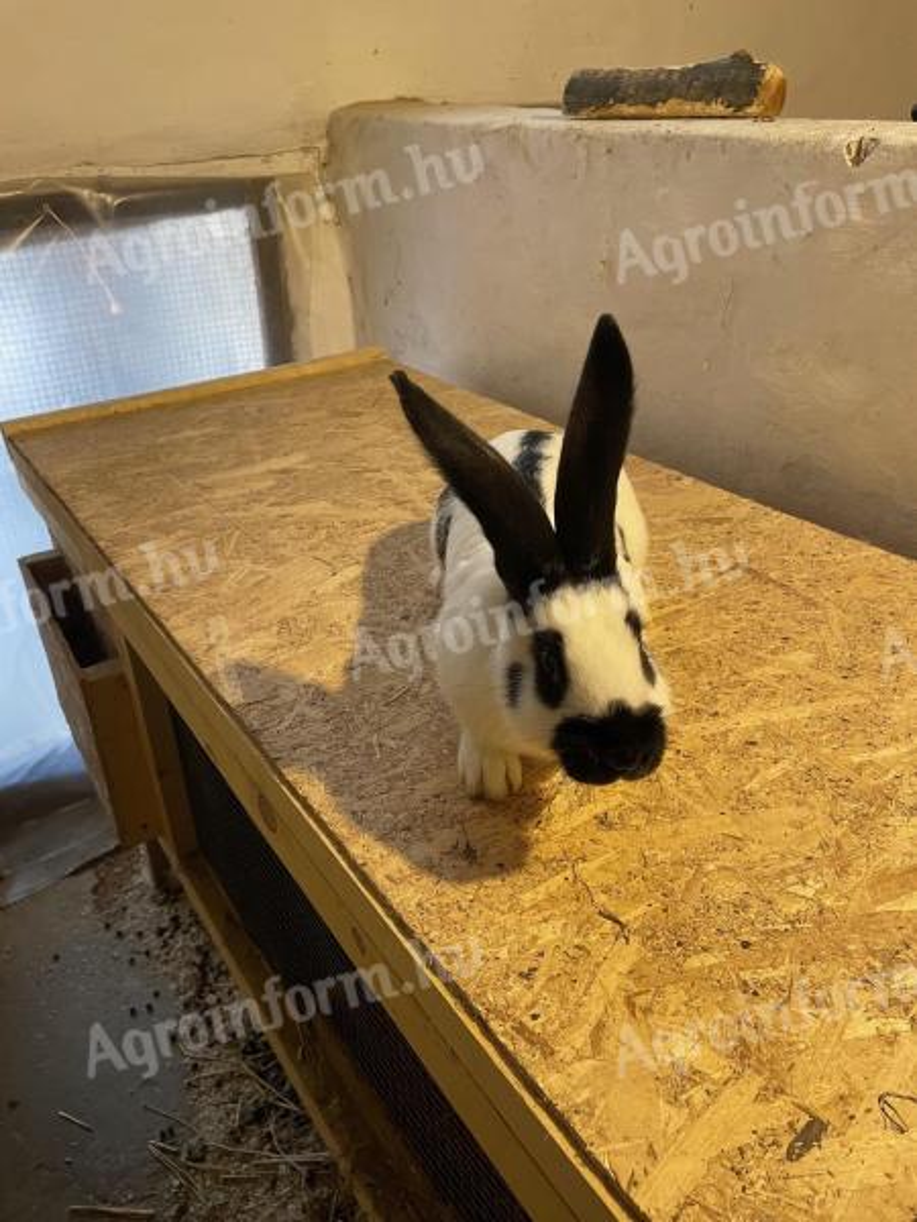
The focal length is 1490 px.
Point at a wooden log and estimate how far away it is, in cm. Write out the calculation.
Location: (679, 90)
Opposite edges: (565, 94), (785, 86)
Size in pixels = sqrt((785 - 565)^2 + (94 - 86)^2) = 220 px
Real size: about 24.5 cm
Distance = focal length * real size / size in pixels = 1490 * 24.5 / 220 = 165.9 cm
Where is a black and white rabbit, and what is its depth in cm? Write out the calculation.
Location: (547, 587)
Opposite edges: (575, 779), (600, 318)
Size in pixels = sqrt((600 - 575)^2 + (779 - 318)^2) = 462 px
Real size: about 30.5 cm
Distance = focal length * real size / size in pixels = 1490 * 30.5 / 462 = 98.4 cm
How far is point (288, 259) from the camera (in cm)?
224.6
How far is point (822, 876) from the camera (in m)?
0.98
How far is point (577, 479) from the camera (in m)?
0.97
